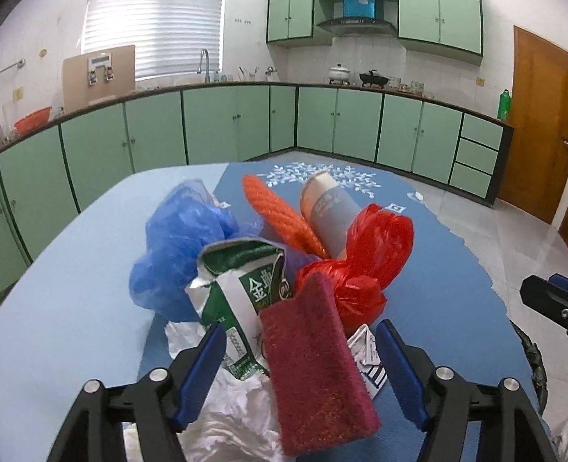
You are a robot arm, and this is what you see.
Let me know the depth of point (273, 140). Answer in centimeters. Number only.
237.7

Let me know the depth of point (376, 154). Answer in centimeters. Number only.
216.2

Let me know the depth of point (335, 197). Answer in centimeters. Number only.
19.1

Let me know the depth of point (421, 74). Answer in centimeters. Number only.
191.4

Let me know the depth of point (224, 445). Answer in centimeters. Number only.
7.6

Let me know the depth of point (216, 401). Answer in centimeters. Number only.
8.9

